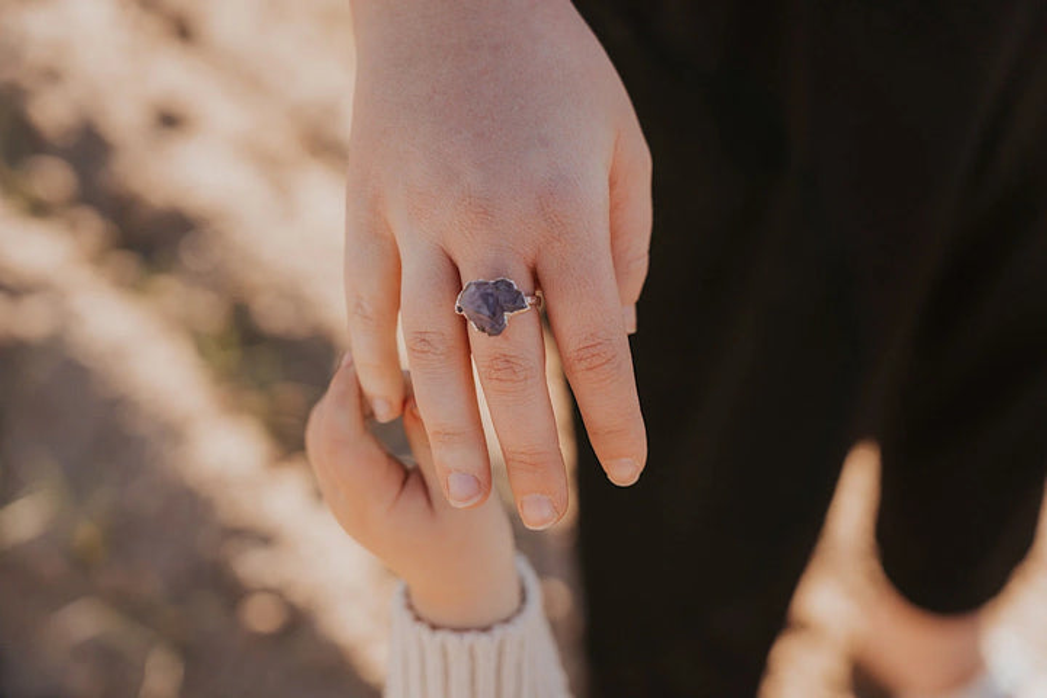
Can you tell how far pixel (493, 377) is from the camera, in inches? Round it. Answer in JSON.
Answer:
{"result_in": 17}
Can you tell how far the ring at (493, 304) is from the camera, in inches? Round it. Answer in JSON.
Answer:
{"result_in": 16}
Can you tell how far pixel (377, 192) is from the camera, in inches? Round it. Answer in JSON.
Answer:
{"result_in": 17}
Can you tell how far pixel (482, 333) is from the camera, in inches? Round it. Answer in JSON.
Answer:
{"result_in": 16}
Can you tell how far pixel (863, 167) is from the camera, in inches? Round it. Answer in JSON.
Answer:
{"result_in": 22}
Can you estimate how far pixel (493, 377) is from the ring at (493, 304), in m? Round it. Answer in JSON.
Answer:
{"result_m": 0.02}
